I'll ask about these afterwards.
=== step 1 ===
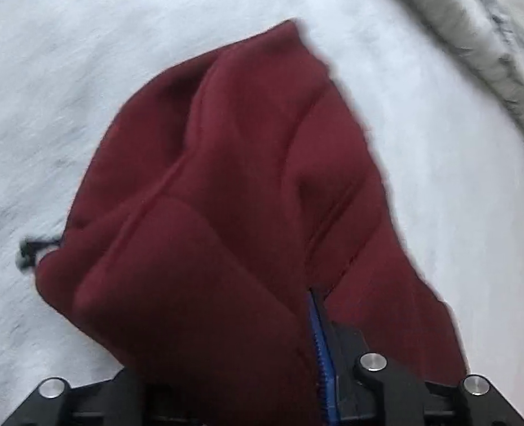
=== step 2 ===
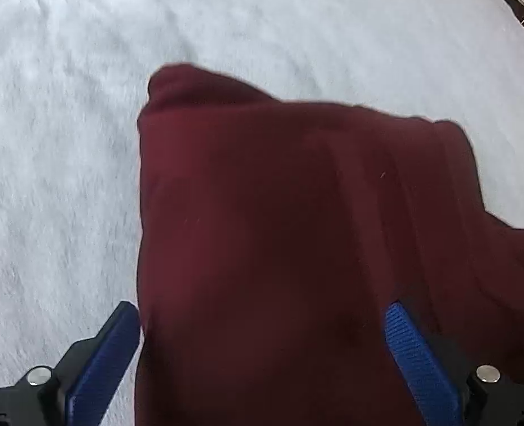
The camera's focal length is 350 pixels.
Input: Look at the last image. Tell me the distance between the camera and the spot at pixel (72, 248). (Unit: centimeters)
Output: about 15.4 centimetres
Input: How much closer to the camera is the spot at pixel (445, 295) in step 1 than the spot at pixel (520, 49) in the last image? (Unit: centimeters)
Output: 33.1 centimetres
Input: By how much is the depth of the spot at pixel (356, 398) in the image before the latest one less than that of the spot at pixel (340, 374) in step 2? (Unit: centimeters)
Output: 6.2 centimetres
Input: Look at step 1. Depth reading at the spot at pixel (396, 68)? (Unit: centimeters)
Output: about 34.1 centimetres
